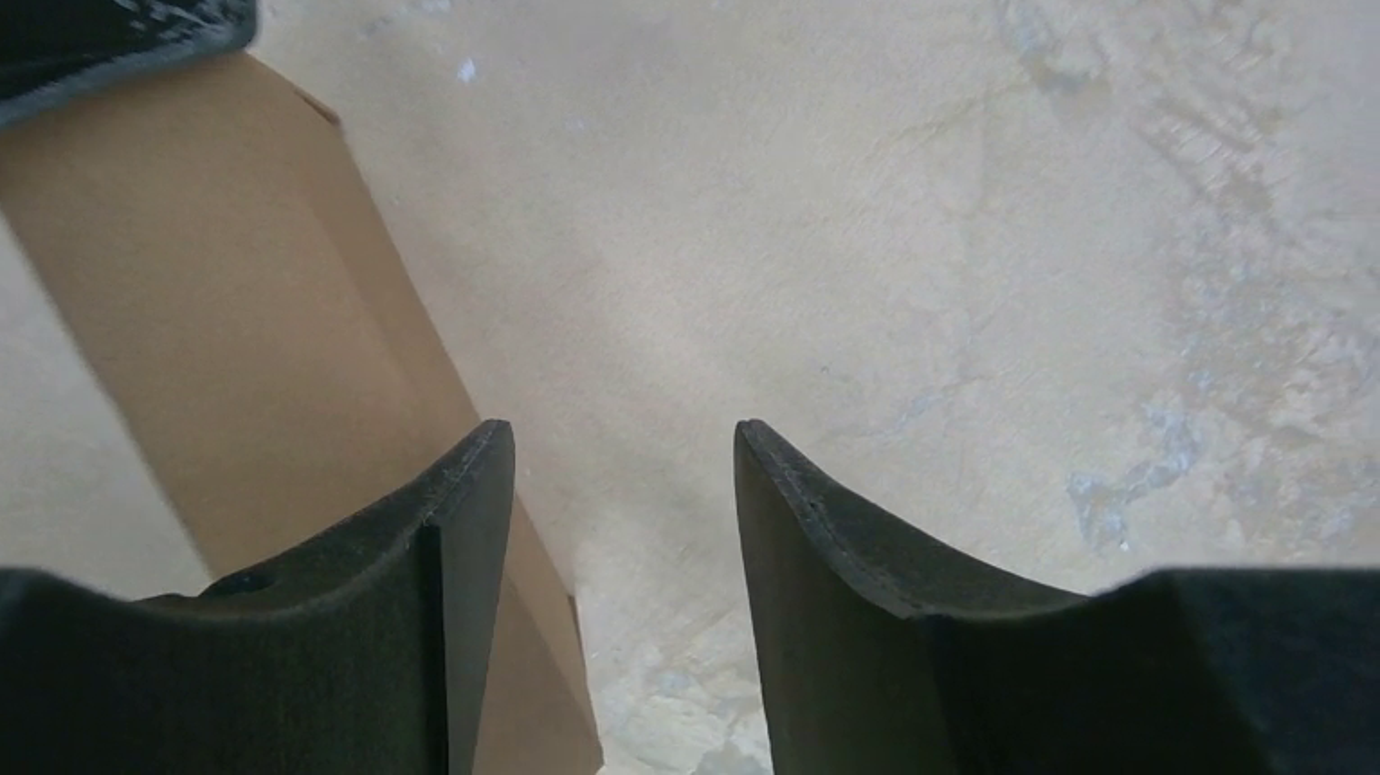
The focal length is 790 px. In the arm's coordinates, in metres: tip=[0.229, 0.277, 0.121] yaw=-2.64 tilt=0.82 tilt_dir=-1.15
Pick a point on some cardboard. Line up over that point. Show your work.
Cardboard: pixel (184, 199)
Going straight down, the gripper lands at: (595, 373)
Gap right in the image: about -0.079 m
Gap up in the image: about 0.043 m
Image right, in the arm's axes = (cos(yaw), sin(yaw)) = (cos(-2.64), sin(-2.64)) = (-0.877, -0.481)
Image up, in the arm's axes = (-sin(yaw), cos(yaw)) = (0.481, -0.877)
Move = gap right * image right + gap up * image up = -0.079 * (-0.877, -0.481) + 0.043 * (0.481, -0.877) = (0.090, 0.000) m
Goal = tip + move = (0.229, 0.277) + (0.090, 0.000) = (0.319, 0.277) m
Distance to move = sqrt(0.090^2 + 0.000^2) = 0.090 m
Lined up already (within 0.02 m)? 0.090 >= 0.02, so no
